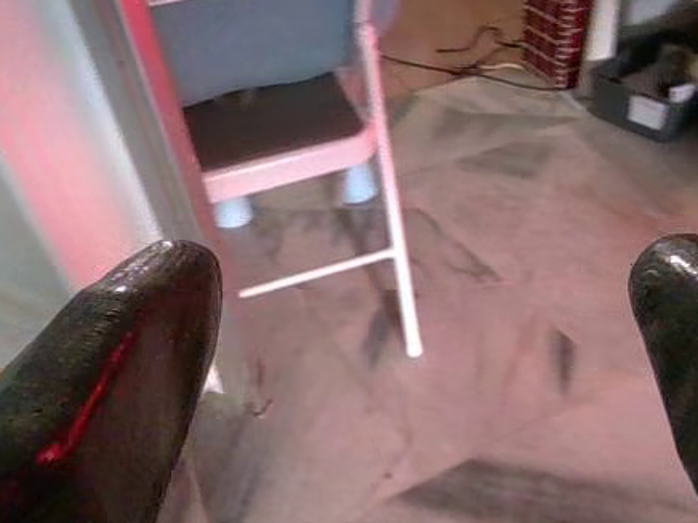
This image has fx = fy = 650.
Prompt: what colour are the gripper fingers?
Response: Black

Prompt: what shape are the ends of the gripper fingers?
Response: They taper to rounded tips.

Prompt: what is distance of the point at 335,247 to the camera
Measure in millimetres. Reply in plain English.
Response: It's 1200 mm away.

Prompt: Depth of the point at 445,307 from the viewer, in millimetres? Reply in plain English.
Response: Around 1067 mm.

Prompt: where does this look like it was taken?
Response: Indoors, in a room with a chair standing on the floor and cables in the background.

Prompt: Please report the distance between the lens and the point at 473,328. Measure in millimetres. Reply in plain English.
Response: The depth is 1031 mm.

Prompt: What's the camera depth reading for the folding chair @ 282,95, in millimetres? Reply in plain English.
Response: It's roughly 859 mm from the lens.

